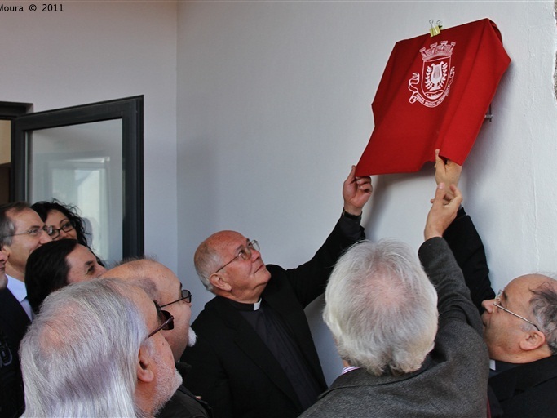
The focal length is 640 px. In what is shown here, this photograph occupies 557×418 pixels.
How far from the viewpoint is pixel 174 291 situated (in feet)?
6.19

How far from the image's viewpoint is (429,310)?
4.66 feet

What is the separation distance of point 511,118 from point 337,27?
1053 mm

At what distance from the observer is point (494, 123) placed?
199 centimetres

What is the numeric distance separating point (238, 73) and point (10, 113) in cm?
156

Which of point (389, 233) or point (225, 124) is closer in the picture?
point (389, 233)

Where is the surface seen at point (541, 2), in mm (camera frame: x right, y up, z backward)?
(758, 596, -1838)

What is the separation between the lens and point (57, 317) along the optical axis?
122cm

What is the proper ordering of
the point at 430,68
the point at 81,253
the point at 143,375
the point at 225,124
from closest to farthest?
the point at 143,375 → the point at 430,68 → the point at 81,253 → the point at 225,124

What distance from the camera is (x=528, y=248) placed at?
1.87 meters

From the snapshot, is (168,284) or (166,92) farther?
(166,92)

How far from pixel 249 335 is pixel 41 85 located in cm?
248

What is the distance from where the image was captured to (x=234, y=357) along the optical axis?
235 cm

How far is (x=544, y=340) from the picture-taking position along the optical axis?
1655 millimetres

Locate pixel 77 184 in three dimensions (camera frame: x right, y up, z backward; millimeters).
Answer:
(-1212, 150, -3842)

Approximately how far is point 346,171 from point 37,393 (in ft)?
5.71

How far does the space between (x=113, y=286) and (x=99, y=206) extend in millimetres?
2528

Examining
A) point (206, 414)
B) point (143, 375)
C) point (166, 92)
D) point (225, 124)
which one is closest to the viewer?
point (143, 375)

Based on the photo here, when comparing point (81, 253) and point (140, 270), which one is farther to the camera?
point (81, 253)

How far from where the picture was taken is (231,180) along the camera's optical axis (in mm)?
3622

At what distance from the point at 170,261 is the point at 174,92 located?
116 centimetres

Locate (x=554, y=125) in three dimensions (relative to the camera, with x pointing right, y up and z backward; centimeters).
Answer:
(78, 23, -179)

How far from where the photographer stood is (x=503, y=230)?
1949 millimetres
